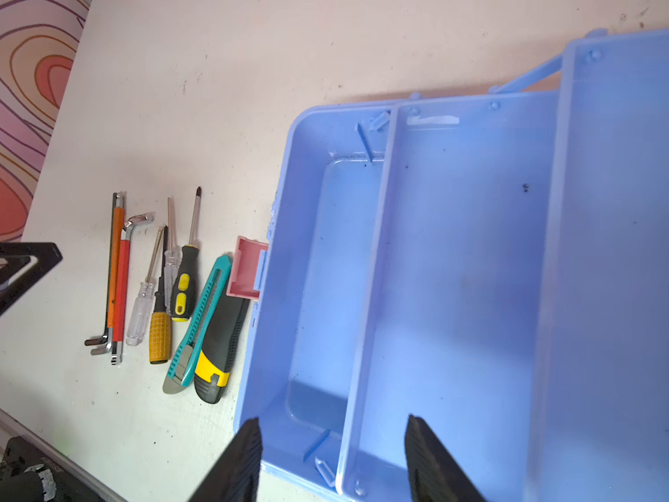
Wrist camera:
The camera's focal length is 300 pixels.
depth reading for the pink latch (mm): 259
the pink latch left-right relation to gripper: left
